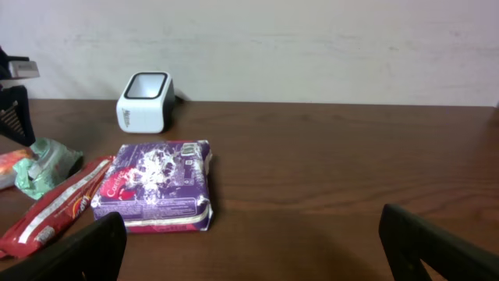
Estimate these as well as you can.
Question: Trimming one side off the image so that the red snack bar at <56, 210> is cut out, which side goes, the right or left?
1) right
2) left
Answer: 2)

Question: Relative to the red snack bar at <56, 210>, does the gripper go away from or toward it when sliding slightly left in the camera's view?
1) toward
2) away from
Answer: 1)

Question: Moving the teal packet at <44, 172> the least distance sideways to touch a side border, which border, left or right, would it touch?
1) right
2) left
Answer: 2)

